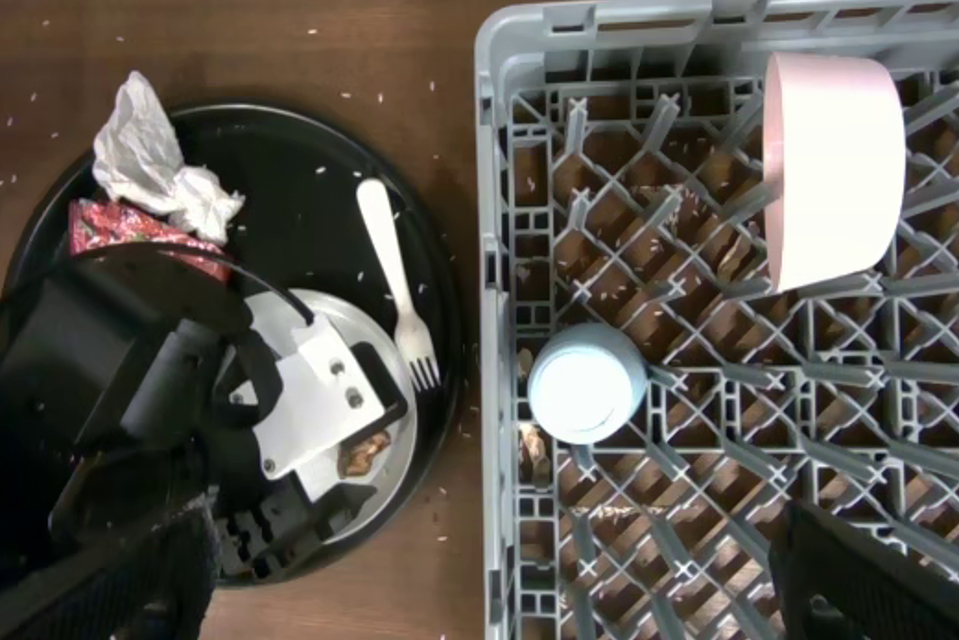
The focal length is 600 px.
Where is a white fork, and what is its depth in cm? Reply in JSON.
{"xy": [414, 343], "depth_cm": 43.0}
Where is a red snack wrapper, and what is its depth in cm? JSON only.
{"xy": [107, 224], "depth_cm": 45.7}
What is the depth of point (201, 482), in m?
0.269
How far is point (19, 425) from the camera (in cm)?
19.8
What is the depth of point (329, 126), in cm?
44.1
